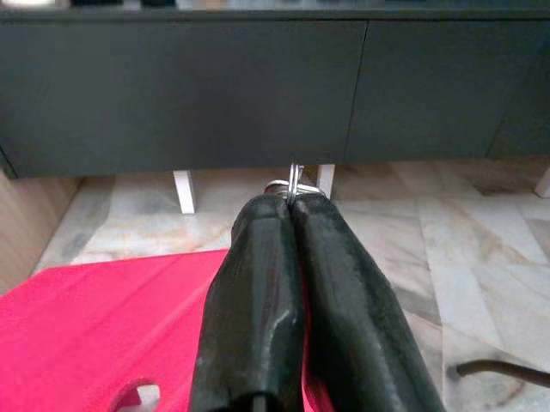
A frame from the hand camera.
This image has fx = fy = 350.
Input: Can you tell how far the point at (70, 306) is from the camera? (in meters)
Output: 0.291 m, roughly.
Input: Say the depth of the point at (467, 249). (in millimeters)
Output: About 925 mm from the camera.
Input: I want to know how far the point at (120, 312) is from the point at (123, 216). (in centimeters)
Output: Around 79.7 cm, point to point.
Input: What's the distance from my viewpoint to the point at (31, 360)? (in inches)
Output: 10.1 in, roughly.
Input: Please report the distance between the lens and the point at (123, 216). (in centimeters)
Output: 102.0 cm, roughly.
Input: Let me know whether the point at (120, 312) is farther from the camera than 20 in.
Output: no
